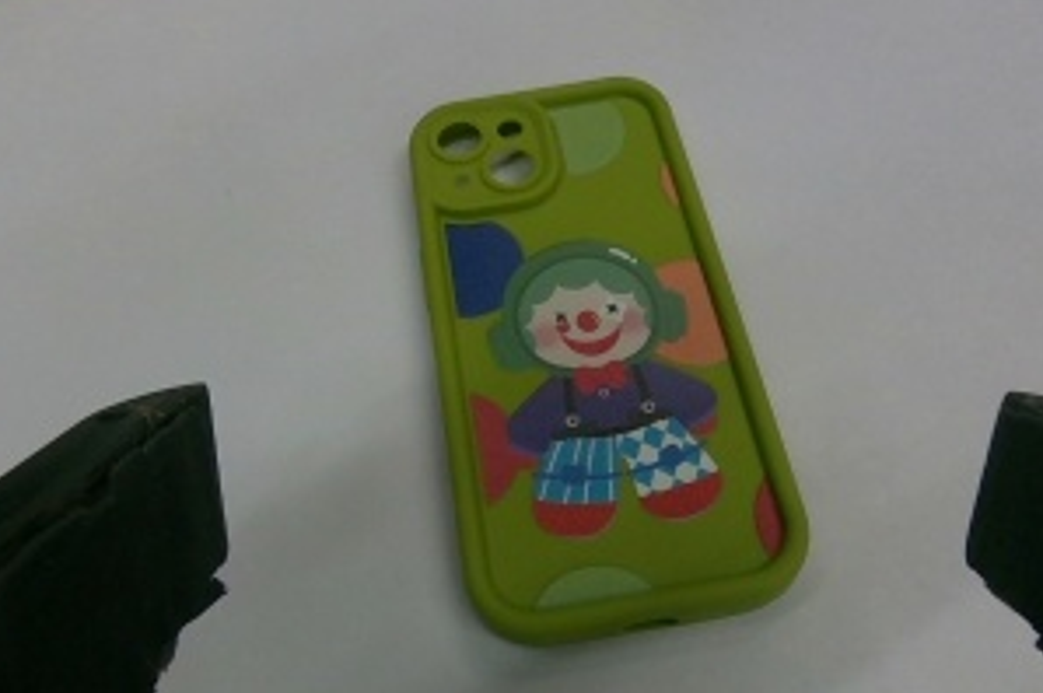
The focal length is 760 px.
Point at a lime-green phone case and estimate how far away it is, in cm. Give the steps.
Position in the image: (624, 491)
Edge pixels: (442, 383), (743, 335)
Size in the image = √((743 − 442)² + (383 − 335)²) = 305 px
Physical size ≈ 7.3 cm
Distance = focal length × physical size ÷ size in the image = 760 × 7.3 ÷ 305 = 18.2 cm
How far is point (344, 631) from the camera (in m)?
0.171
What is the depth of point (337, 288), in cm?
21.0
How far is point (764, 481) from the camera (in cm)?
16.9
